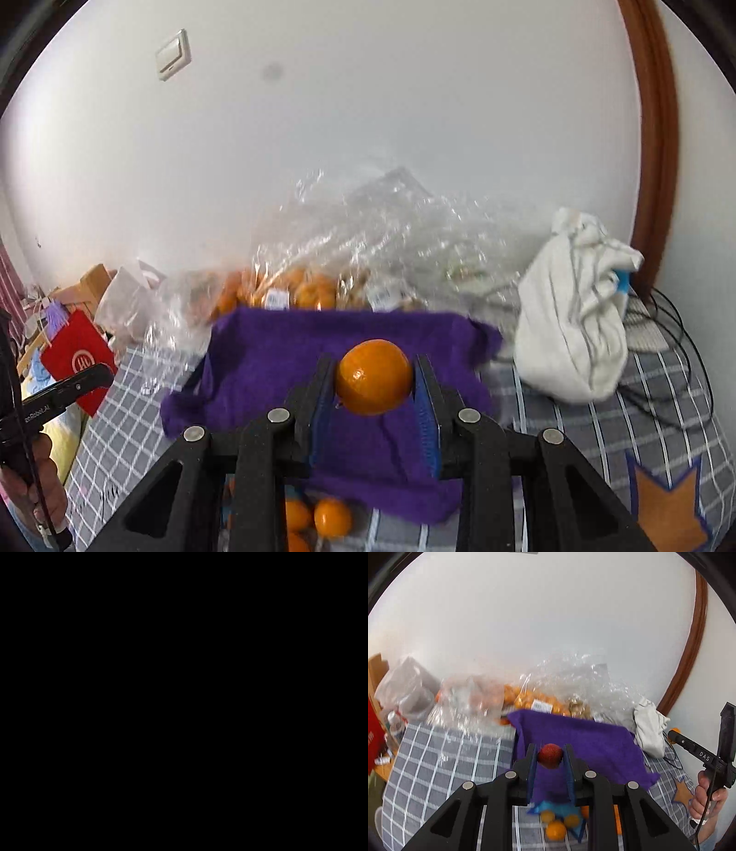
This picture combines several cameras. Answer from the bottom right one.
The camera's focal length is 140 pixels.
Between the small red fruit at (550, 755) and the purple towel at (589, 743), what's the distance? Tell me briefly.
approx 275 millimeters
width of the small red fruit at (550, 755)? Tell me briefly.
Roughly 20 millimeters.
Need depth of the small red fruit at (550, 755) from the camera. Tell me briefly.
112 millimeters from the camera.
